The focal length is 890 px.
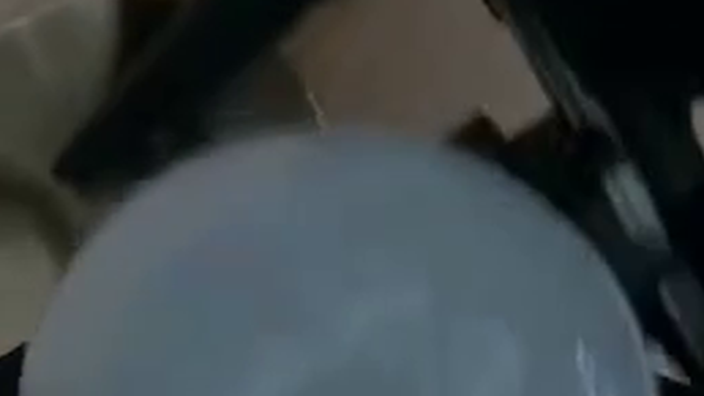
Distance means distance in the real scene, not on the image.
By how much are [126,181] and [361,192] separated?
9.3 centimetres

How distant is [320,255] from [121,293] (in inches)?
0.68

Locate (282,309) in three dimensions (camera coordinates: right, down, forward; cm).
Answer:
(-0.6, 0.9, 7.0)

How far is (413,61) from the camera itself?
22.1 centimetres

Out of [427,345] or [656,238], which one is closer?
[427,345]

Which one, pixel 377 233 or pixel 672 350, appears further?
pixel 672 350

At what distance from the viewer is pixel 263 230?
0.239ft

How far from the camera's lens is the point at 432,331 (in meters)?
0.072

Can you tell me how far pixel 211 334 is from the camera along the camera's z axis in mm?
70

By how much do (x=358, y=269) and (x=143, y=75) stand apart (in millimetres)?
86

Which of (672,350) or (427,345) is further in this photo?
(672,350)

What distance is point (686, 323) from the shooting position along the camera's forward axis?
150 millimetres

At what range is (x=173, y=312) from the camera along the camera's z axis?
0.233 feet

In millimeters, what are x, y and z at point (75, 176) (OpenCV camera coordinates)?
(-53, -4, 164)

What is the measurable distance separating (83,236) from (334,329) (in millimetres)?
140

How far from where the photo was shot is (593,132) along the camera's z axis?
149 mm

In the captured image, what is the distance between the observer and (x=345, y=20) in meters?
0.212

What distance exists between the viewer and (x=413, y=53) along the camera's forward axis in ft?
0.725

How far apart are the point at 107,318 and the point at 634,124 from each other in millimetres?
99

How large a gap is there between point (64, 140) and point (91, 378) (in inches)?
5.04

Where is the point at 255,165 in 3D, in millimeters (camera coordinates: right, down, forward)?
(-9, -3, 77)
